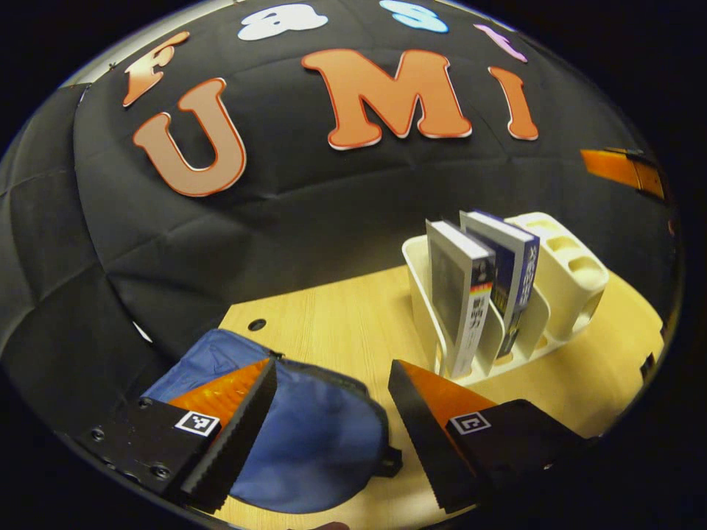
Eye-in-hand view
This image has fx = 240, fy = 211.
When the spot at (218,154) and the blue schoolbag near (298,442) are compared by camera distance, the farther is the spot at (218,154).
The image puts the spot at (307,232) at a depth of 24.0 inches.
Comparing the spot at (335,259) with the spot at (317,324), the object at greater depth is the spot at (335,259).
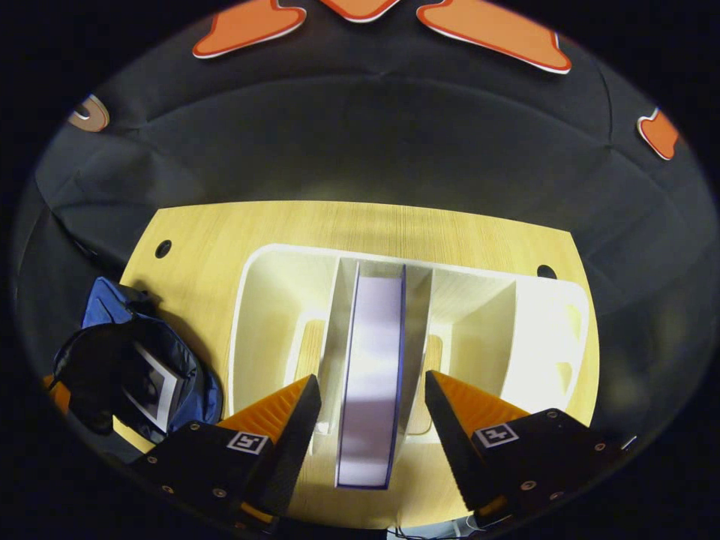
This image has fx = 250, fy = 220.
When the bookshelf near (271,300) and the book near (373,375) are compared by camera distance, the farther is the bookshelf.
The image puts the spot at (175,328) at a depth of 13.9 inches.
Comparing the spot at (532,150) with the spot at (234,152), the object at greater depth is the spot at (234,152).
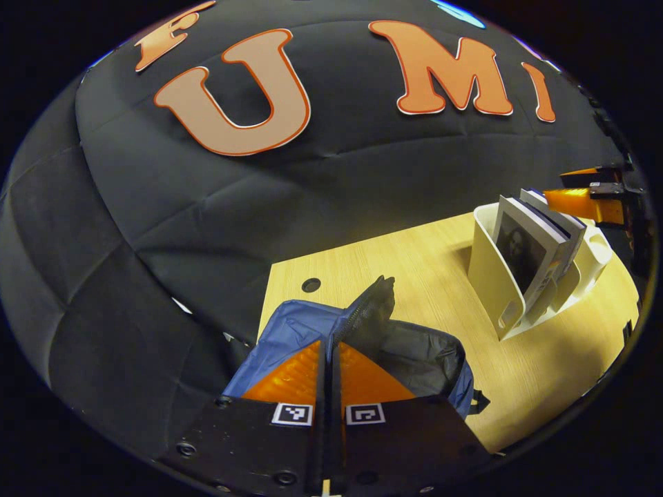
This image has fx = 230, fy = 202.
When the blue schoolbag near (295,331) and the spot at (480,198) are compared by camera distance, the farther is the spot at (480,198).
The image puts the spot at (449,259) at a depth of 21.6 inches.
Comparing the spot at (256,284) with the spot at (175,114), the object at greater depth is the spot at (256,284).
